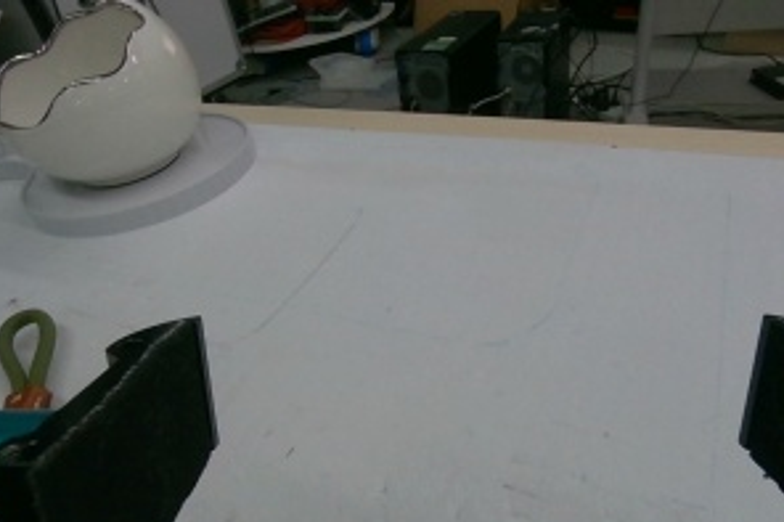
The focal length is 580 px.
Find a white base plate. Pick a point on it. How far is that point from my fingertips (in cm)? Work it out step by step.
Where the fingertips would meet: pixel (460, 350), depth ~ 11.2 cm
White base plate: pixel (75, 210), depth ~ 38.2 cm
Forward = object depth - fingertip depth = 38.2 - 11.2 = 27.0 cm
Right of the fingertips ~ -23.6 cm
Down from the fingertips ~ -7.8 cm
Straight-line distance = sqrt(forward**2 + right**2 + down**2) = sqrt(27.0**2 + (-23.6)**2 + (-7.8)**2) = 36.7 cm
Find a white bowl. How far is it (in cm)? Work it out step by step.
Position in the image: (94, 99)
Edges: (25, 158), (182, 45)
Size in pixels = sqrt((182 - 25)**2 + (158 - 45)**2) = 193 px
Real size ~ 12.4 cm
Distance = focal length * real size / size in pixels = 580 * 12.4 / 193 = 37.3 cm
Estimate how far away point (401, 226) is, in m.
0.336
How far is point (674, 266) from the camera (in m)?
0.280
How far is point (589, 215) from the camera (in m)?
0.321
